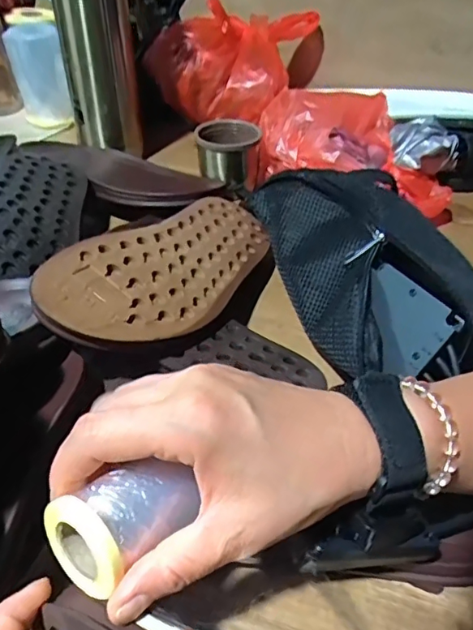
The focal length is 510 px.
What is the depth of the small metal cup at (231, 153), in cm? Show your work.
Edge pixels: (227, 119), (227, 186)
Physical span ≈ 7.5 cm
Span in the image = 186 − 119 = 67 px
Depth = focal length × physical span ÷ span in the image = 510 × 7.5 ÷ 67 = 57.1 cm
